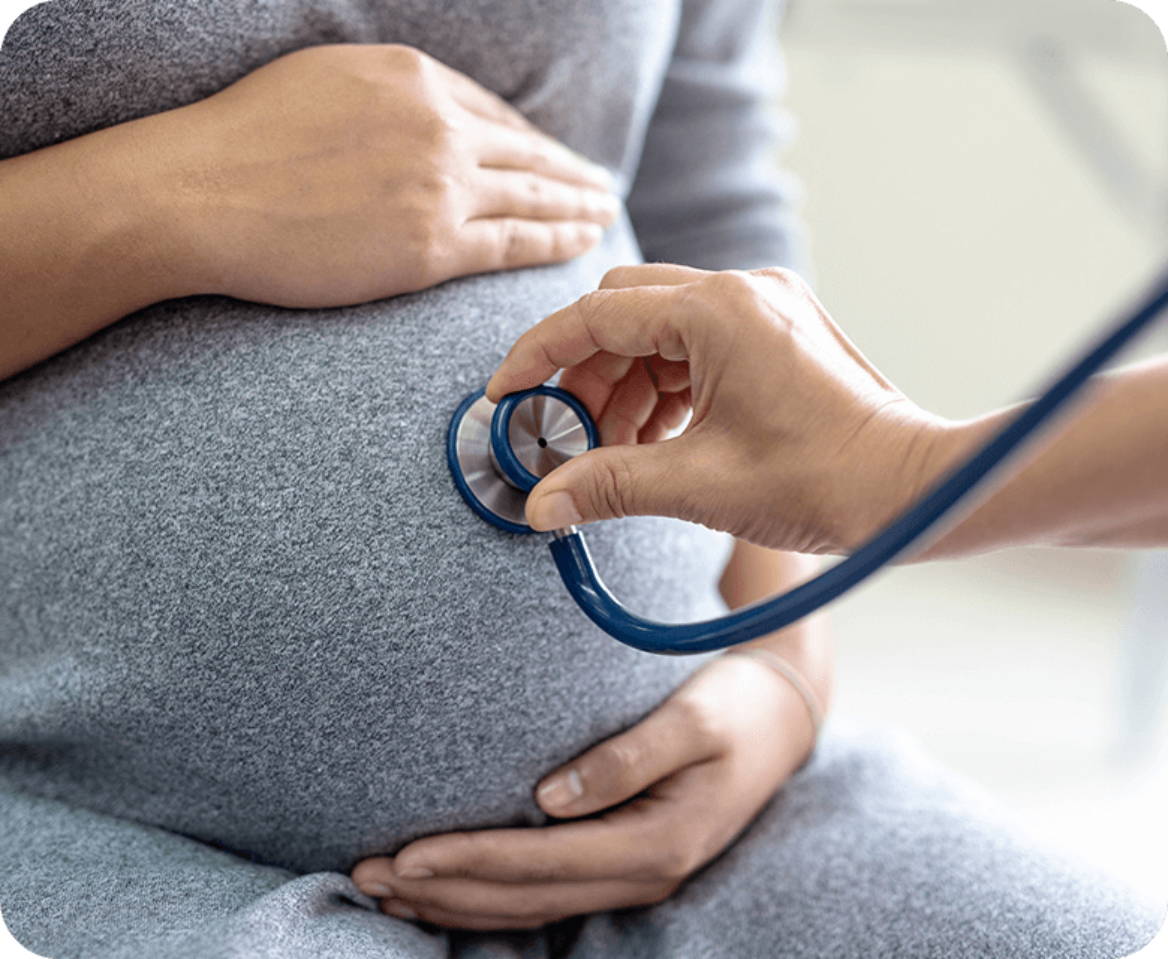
Input: Find the distance between the stethoscope chest piece at (514, 448) and the surface at (668, 382). (in centimeters) Roughly is fine.
Output: 5
Input: Estimate depth: the stethoscope chest piece at (514, 448). (in centimeters) Roughly is fine.
Output: 41
Input: Which one is more in the foreground, the surface at (885, 450) or the surface at (352, 72)?
Output: surface at (885, 450)
